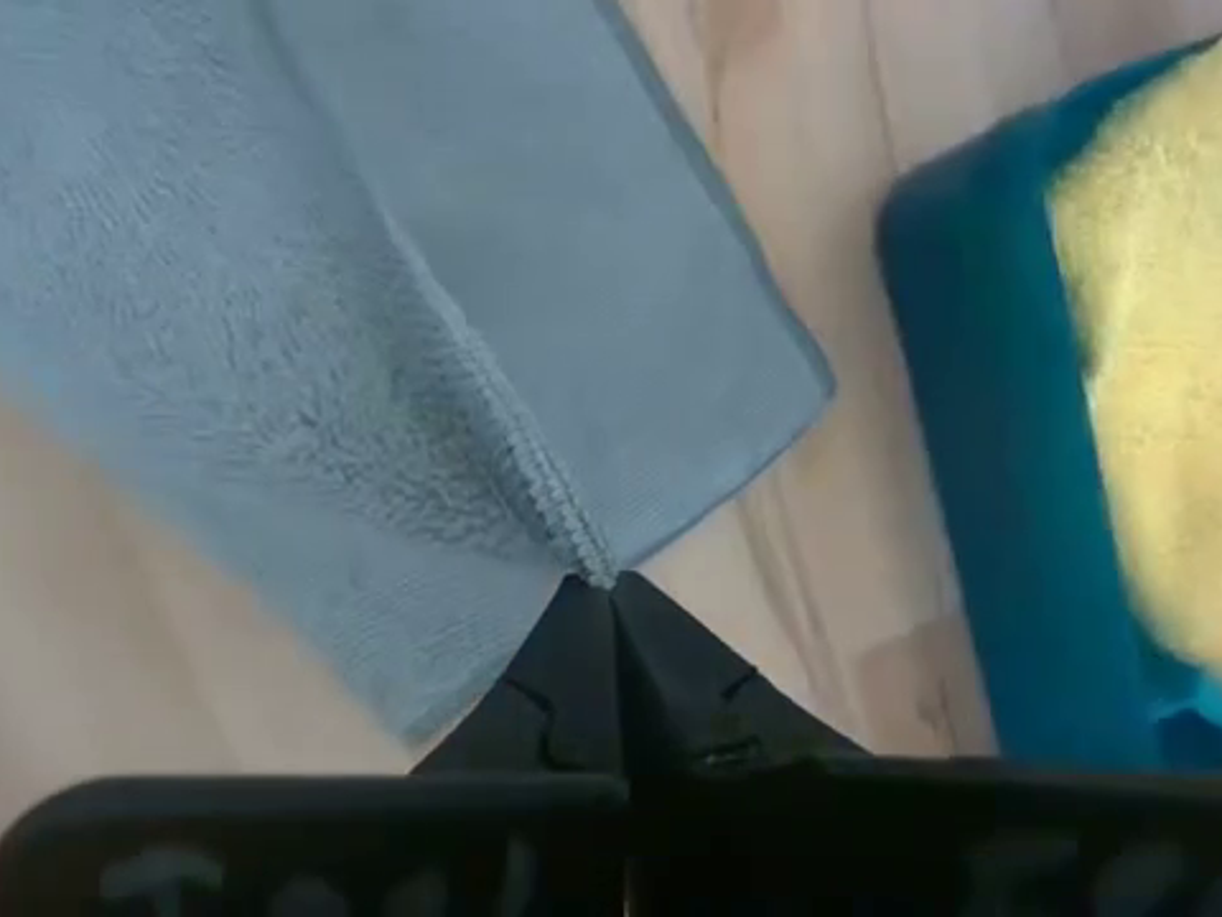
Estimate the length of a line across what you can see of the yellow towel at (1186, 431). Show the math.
Physical size ≈ 14.4 cm
Opposite edges: (1186, 64), (1186, 655)
Size in the image = 655 - 64 = 591 px
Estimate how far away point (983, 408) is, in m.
0.213
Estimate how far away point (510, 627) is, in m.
0.228
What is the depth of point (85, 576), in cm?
20.9
